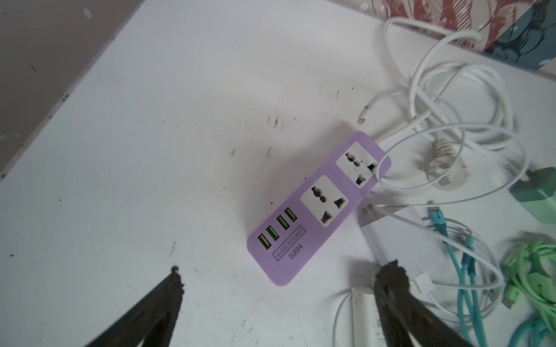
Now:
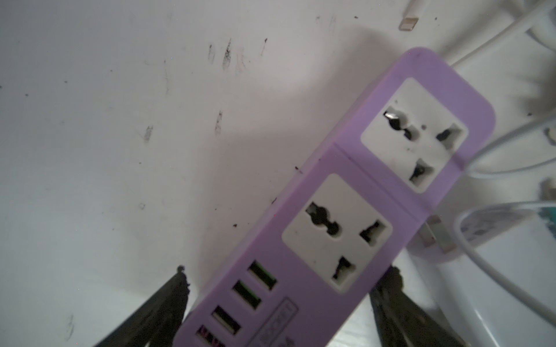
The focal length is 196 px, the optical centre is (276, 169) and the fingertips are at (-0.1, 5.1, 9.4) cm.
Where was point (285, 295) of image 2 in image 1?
[300, 224]
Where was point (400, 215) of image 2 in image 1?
[351, 196]
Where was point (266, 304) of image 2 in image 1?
[291, 228]
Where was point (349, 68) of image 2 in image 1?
[333, 135]
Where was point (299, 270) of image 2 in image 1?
[307, 214]
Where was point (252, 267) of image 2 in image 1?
[286, 210]
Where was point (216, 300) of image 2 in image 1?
[269, 222]
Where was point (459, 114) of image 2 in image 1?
[376, 159]
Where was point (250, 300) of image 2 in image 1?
[284, 225]
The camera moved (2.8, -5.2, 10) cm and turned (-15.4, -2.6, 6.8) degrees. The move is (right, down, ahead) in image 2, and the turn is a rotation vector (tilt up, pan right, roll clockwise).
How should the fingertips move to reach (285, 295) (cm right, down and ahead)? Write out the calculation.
Same point in image 1: (300, 224)
Lens distortion: small
Corrected for the turn = (300, 224) rotated by (15.4, 2.6, -6.8) degrees = (311, 167)
Disparity in y = 167 − 295 = -128 px
Pixels from centre = 167 − 169 = -2 px
Depth = (focal length × move down − pixels from centre × move ahead) / disparity = (196 × (-5.2) − (-2) × 10) / (-128) = (-1019.2 − (-20)) / (-128) = -999.2 / (-128) = 7.8 cm
Right of the camera ≈ 0.3 cm
Down from the camera ≈ 4.7 cm
Offset = (right, down, depth) − fingertips = (0.3, 4.7, 7.8) − (-0.1, 5.1, 9.4) = (0.4, -0.4, -1.6) cm
Between the fingers? maybe
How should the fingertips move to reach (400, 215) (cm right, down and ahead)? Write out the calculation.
Same point in image 1: (351, 196)
Lens distortion: small
Corrected for the turn = (351, 196) rotated by (15.4, 2.6, -6.8) degrees = (361, 133)
Disparity in y = 133 − 215 = -82 px
Pixels from centre = 133 − 169 = -36 px
Depth = (focal length × move down − pixels from centre × move ahead) / disparity = (196 × (-5.2) − (-36) × 10) / (-82) = (-1019.2 − (-360)) / (-82) = -659.2 / (-82) = 8.0 cm
Right of the camera = (x − centre x) × depth / focal length = (400 − 276) × 8.0 / 196 = 5.1 cm
Down from the camera = (y − centre y) × depth / focal length = (215 − 169) × 8.0 / 196 = 1.9 cm
Offset = (right, down, depth) − fingertips = (5.1, 1.9, 8.0) − (-0.1, 5.1, 9.4) = (5.2, -3.2, -1.4) cm
Between the fingers? no
